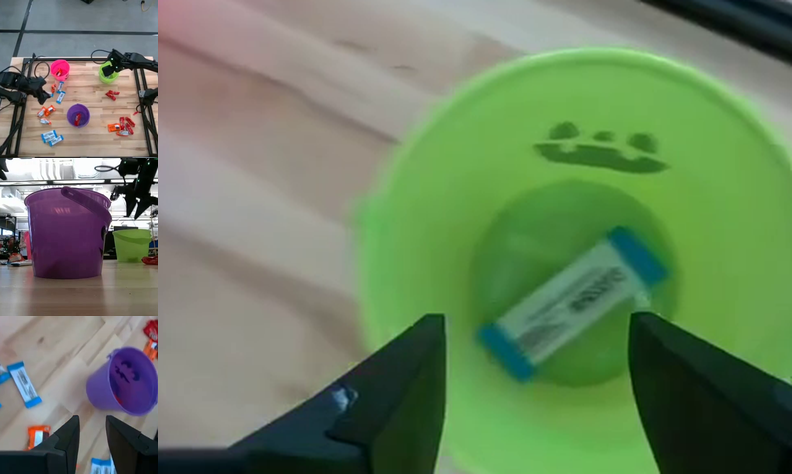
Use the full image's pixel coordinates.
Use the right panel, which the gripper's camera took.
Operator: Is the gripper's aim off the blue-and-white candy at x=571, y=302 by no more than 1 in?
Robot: No
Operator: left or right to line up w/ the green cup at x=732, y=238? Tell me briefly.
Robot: Right.
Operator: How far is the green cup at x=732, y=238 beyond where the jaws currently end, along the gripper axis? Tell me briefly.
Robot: 3.8 in along the approach axis.
